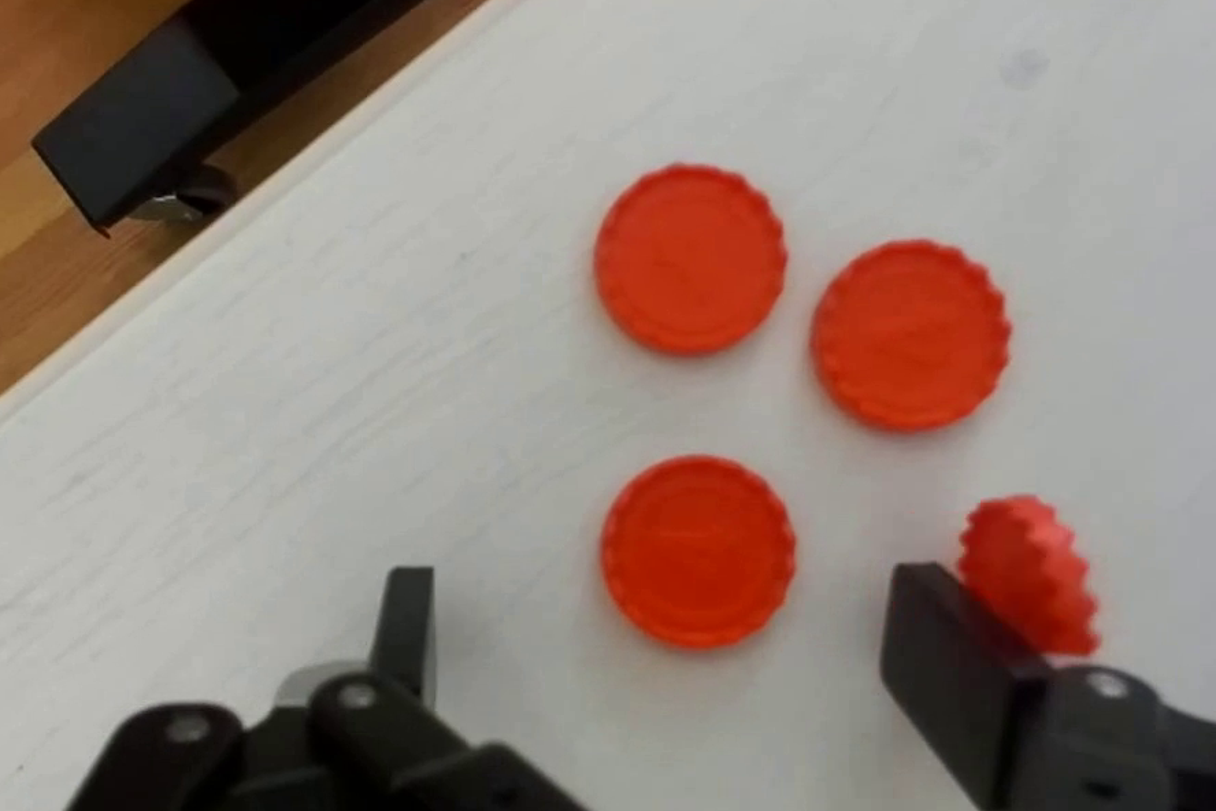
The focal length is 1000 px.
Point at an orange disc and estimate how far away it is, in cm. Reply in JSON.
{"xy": [699, 530], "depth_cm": 16.5}
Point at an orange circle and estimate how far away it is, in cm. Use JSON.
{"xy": [911, 332], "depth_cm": 16.6}
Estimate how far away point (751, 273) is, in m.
0.165
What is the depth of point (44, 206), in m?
0.804
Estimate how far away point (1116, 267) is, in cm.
16.9
